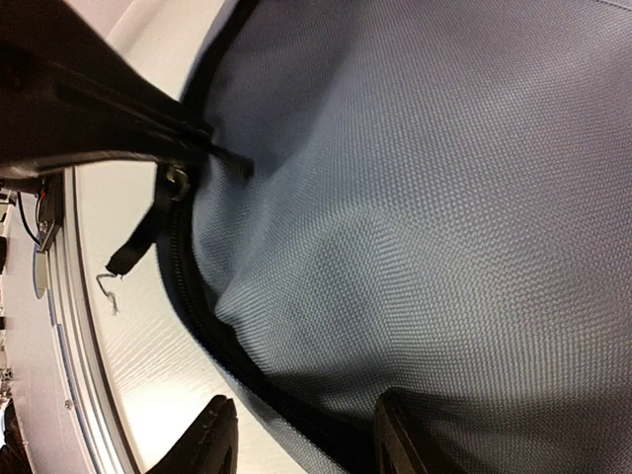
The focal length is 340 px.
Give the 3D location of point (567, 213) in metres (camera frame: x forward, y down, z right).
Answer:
(0.064, -0.006, 0.061)

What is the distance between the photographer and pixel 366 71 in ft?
0.331

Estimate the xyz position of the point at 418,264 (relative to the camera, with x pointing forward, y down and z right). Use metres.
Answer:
(0.080, 0.006, 0.026)

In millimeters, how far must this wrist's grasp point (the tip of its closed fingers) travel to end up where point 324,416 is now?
6

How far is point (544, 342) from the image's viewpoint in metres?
0.062

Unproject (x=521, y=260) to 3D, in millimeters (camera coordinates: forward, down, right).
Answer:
(67, 5, 48)

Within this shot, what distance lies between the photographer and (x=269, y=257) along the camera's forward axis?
104 millimetres

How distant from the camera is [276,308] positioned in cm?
10.1

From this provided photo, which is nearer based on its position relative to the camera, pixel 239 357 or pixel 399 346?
pixel 399 346

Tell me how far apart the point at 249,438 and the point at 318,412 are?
3.33 inches

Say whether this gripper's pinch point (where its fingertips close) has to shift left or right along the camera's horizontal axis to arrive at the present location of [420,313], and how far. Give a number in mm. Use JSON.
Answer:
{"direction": "right", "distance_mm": 25}

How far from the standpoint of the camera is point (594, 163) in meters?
0.063

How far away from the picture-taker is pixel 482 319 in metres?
0.071

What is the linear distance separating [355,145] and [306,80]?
0.137ft

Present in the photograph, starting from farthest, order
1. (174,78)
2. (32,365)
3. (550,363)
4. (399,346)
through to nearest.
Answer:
(32,365), (174,78), (399,346), (550,363)

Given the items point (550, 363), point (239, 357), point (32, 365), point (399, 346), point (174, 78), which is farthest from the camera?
point (32, 365)

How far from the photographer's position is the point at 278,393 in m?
0.101

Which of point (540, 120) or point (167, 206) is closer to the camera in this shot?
point (540, 120)

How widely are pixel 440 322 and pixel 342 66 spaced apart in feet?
0.292

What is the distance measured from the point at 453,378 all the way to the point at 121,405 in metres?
0.262

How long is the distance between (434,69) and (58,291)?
0.384 metres

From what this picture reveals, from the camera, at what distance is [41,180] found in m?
0.323

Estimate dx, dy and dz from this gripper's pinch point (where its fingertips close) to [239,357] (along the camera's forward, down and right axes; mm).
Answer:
(14, -11, -26)

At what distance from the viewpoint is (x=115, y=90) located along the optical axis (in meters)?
0.077

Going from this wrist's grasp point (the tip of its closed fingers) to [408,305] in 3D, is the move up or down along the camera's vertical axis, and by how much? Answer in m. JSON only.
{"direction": "up", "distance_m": 0.034}

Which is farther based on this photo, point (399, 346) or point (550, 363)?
point (399, 346)
